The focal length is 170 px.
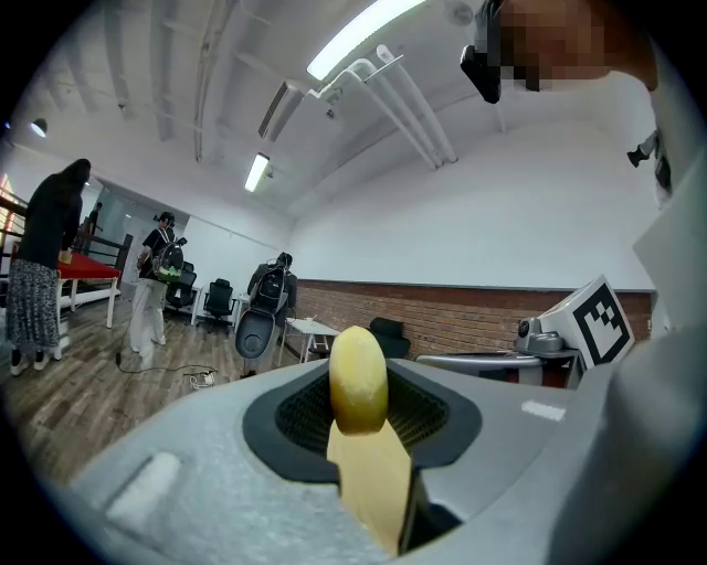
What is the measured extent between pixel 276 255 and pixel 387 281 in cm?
340.6

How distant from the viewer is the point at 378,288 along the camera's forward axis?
1.899 m

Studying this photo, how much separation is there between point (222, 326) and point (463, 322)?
13.810 ft

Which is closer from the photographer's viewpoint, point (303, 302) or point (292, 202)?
point (303, 302)

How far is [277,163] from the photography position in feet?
7.797

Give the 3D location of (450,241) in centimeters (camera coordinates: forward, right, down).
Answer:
(131.1, 80.7, -33.7)

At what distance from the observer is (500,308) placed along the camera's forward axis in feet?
3.268

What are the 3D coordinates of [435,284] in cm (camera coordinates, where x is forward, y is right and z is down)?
(132.5, 66.6, 3.5)

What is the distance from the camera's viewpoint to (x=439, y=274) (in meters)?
1.325

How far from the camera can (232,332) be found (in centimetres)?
290.5

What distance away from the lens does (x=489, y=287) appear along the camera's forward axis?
1.014 m

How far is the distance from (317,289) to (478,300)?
235.7 centimetres

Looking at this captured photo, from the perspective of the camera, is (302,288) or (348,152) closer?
(348,152)

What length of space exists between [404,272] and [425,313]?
44.3cm

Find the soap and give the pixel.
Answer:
[359, 381]

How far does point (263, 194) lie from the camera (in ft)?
11.510

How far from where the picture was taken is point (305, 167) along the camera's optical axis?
2.523m

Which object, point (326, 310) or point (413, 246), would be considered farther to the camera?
point (326, 310)
